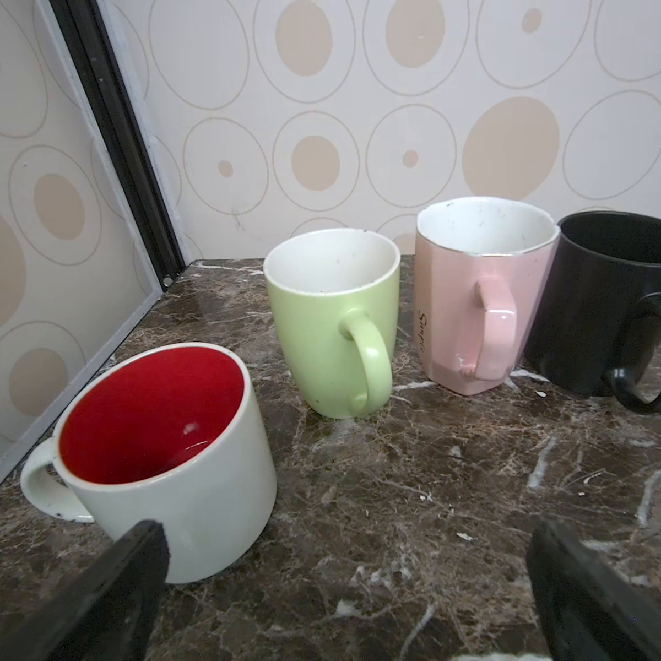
**Were this image turned on its side counterclockwise, would the green mug seen at 332,271 be shown above or below the darker mug seen at 626,265?**
below

**If the hand sits mid-frame, which side of it, right or left, has less room to spare because of the darker mug seen at 626,265?**
right

